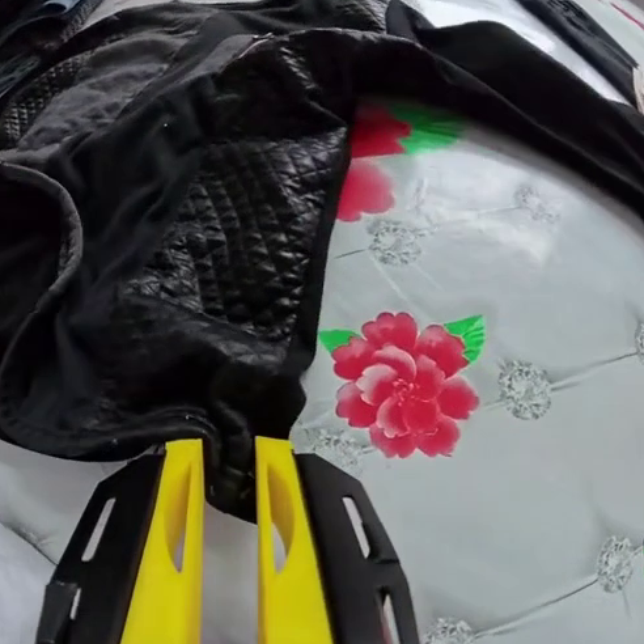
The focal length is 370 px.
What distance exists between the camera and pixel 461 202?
9.87 inches

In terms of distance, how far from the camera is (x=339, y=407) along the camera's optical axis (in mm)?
197

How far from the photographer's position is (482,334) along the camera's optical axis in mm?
212

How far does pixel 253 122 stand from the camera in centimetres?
26.9

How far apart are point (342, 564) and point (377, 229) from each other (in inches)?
8.25

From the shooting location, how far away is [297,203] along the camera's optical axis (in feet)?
0.76

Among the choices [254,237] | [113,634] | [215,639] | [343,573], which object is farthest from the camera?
[254,237]

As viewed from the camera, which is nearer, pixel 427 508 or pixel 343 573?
pixel 343 573

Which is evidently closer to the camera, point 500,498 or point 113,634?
point 113,634

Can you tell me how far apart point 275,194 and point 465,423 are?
17.2cm

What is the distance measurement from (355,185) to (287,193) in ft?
0.17

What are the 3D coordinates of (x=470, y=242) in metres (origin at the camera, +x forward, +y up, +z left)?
(0.237, 0.054, -0.094)

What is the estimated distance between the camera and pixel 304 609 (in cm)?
5.5

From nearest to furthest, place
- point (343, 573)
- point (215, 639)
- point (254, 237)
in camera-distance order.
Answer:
point (343, 573) → point (215, 639) → point (254, 237)

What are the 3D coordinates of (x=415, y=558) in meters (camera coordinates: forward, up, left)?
(0.162, -0.112, -0.055)

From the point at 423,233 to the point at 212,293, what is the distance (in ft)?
0.45

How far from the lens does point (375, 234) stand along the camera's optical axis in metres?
0.24

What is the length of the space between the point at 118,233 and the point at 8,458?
193 mm

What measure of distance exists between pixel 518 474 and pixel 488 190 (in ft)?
0.60

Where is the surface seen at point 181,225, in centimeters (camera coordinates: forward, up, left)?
(24.3, 6.9, 9.0)

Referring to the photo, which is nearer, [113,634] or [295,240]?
[113,634]

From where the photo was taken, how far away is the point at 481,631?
0.14 m

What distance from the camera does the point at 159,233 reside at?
0.796 feet
